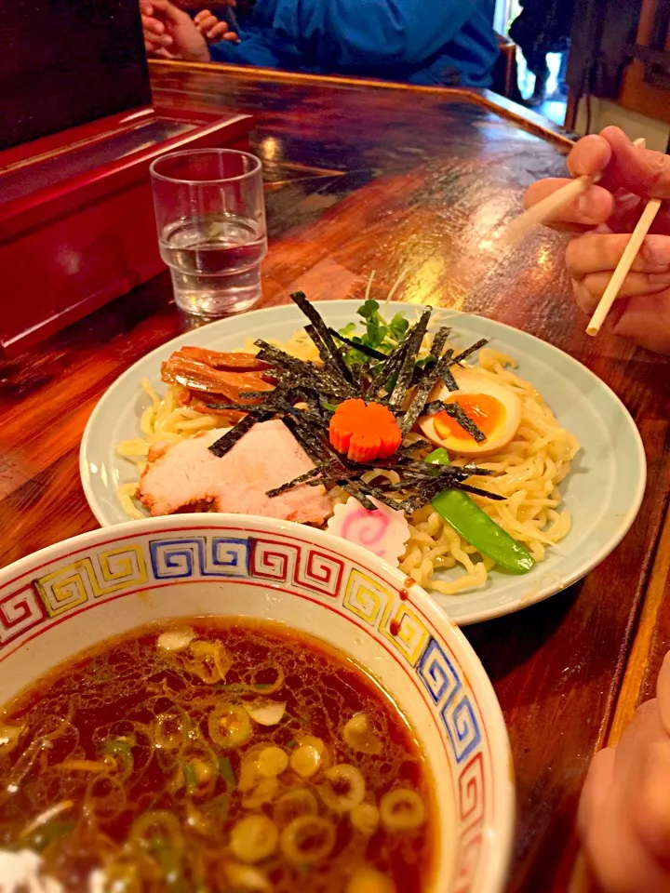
Q: What's the minimum gripper opening that fits around the drinking glass?
A: About 0.062m.
Q: Length of the plate of cold noodles at pixel (382, 442) (longest side)?
A: I'd put the plate of cold noodles at pixel (382, 442) at 0.250m.
Q: how long is the drinking glass
A: About 0.098m.
Q: Camera-to-plate of cold noodles at pixel (382, 442) range?
A: About 0.428m from the camera.
